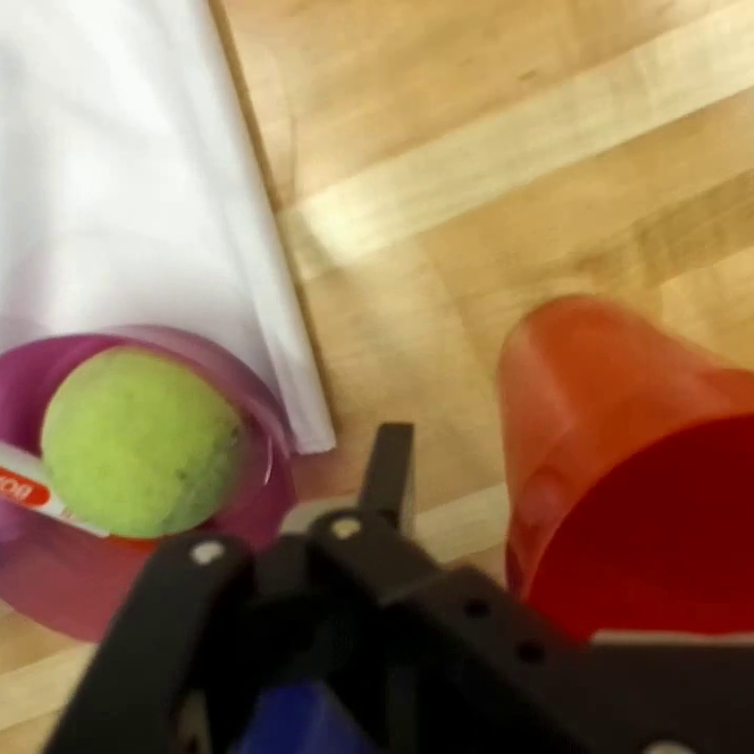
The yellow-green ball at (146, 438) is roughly 6.0 centimetres across.
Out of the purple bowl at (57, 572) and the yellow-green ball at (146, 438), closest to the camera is the yellow-green ball.
